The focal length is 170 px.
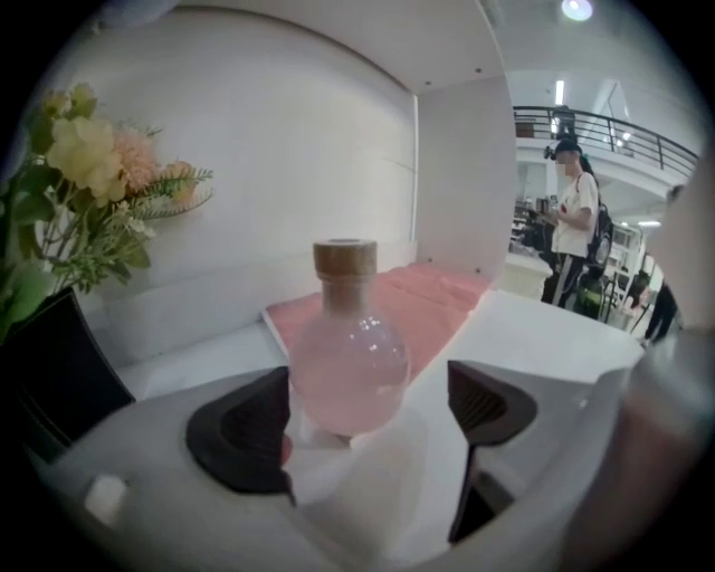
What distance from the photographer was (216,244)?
17.5 centimetres

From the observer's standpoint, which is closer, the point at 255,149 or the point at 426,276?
the point at 255,149

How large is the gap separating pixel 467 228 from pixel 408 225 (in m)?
0.157

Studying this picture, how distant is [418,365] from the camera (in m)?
0.154

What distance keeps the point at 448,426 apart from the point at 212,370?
0.737ft

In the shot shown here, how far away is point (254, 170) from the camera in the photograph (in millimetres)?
180

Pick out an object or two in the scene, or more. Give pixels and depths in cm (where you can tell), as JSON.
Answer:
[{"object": "person", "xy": [575, 229]}, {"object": "pink cloth", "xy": [430, 297], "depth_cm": 28.0}, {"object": "small bottle", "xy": [348, 370]}]

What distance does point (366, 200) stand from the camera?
1.082 ft

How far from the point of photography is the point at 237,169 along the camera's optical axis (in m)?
0.165

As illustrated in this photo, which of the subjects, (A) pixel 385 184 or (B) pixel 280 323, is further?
(A) pixel 385 184

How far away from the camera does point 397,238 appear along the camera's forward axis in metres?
0.431

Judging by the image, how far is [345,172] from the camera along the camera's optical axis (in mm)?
277

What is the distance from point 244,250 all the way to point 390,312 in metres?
0.225

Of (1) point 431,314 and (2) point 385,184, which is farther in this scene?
(2) point 385,184

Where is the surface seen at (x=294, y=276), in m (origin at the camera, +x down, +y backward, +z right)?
(-0.013, -0.258, -0.107)

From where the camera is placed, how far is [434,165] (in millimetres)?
358

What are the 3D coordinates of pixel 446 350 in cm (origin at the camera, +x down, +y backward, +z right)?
(7.6, -17.4, 9.7)

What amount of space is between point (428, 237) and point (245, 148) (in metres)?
0.424
